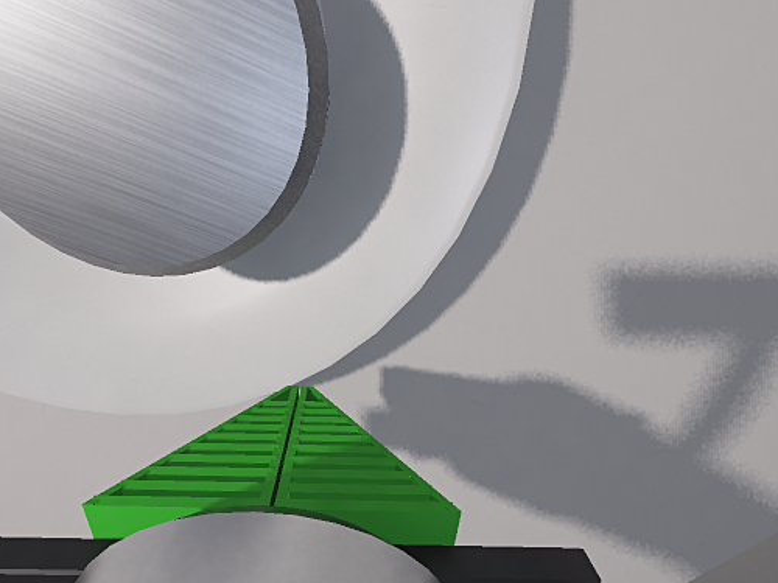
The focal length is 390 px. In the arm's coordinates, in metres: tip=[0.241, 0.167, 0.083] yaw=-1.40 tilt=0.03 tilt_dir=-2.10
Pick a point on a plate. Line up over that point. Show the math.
Plate: at (245, 317)
Where the gripper would land: (306, 340)
Gap right in the picture ≈ -0.019 m
Gap up in the picture ≈ 0.017 m
Picture right, in the arm's axes = (cos(yaw), sin(yaw)) = (cos(-1.40), sin(-1.40)) = (0.170, -0.985)
Picture up, in the arm's axes = (-sin(yaw), cos(yaw)) = (0.985, 0.170)
Move = gap right × picture right + gap up × picture up = -0.019 × (0.170, -0.985) + 0.017 × (0.985, 0.170) = (0.014, 0.022) m
Target = tip + move = (0.241, 0.167) + (0.014, 0.022) = (0.255, 0.189) m
Distance to move = √(0.014² + 0.022²) = 0.026 m
Lined up before moving (within 0.02 m)? 0.026 ≥ 0.02, so no
